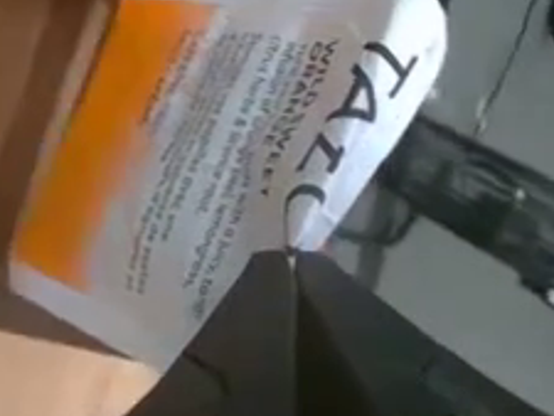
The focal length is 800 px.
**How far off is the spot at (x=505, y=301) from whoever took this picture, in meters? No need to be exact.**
1.89 meters

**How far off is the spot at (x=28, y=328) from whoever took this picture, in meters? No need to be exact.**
0.15 meters

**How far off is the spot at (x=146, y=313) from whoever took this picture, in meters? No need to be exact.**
0.12 meters

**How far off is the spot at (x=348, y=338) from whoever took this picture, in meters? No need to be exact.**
0.08 meters

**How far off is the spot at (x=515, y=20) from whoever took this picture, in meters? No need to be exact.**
1.74 meters

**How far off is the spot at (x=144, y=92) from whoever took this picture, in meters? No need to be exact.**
0.14 meters

